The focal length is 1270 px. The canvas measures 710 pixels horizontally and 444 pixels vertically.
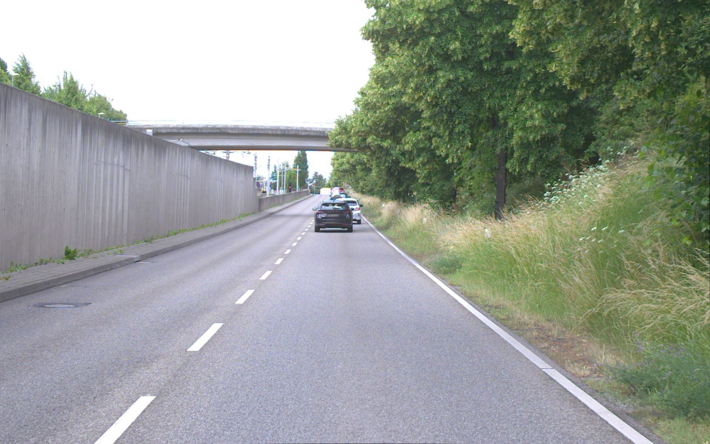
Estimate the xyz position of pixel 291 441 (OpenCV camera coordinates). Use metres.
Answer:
(-0.39, 1.43, 8.17)

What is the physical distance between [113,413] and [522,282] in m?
13.0

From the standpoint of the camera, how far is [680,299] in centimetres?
1154

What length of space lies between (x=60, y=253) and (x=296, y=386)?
658 inches

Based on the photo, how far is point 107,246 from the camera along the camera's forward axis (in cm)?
3136

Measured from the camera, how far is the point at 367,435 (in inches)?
332

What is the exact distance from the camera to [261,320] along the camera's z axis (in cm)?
1633

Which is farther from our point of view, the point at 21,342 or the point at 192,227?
the point at 192,227

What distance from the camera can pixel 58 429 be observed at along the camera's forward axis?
8.65m

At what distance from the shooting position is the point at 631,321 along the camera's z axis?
37.0ft

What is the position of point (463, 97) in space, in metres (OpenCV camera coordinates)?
(2.79, -3.00, 31.93)

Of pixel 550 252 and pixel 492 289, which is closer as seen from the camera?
pixel 550 252

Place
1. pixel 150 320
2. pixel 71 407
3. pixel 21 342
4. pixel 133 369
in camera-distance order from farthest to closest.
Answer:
pixel 150 320
pixel 21 342
pixel 133 369
pixel 71 407

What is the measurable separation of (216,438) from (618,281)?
7348mm

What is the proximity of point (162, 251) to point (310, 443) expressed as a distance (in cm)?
2613

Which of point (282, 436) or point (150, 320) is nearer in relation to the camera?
point (282, 436)

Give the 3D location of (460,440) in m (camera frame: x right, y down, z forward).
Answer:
(0.71, 1.44, 8.29)

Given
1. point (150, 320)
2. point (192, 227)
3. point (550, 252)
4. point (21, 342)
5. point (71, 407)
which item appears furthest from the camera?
point (192, 227)

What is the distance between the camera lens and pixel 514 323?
16.1m

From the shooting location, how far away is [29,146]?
23579mm

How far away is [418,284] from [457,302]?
162 inches

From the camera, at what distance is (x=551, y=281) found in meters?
19.4

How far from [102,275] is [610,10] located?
45.8 feet
